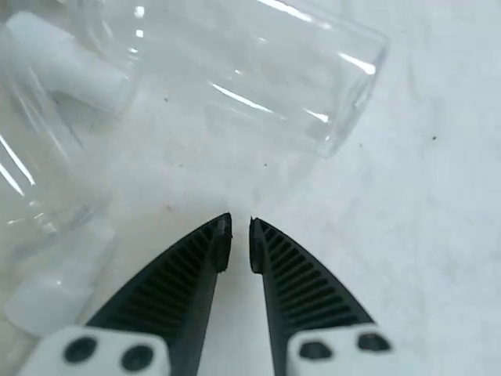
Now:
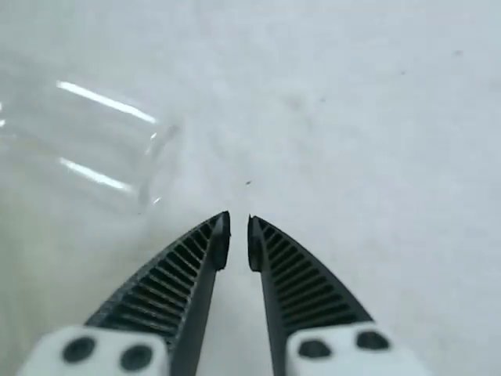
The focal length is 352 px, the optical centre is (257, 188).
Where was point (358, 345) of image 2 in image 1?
on the gripper
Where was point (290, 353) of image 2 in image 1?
on the gripper
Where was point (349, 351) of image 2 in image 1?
on the gripper
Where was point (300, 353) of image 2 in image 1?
on the gripper
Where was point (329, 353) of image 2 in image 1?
on the gripper
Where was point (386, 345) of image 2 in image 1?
on the gripper
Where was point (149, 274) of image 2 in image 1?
on the gripper
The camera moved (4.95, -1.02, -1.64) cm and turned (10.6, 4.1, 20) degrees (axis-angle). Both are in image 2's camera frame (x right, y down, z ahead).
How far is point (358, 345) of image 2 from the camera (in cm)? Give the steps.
Same point in image 1: it moves with the camera, so can't triangulate
Estimated depth ≈ 7.9 cm
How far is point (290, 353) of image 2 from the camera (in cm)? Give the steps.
Same point in image 1: it moves with the camera, so can't triangulate
Estimated depth ≈ 7.5 cm
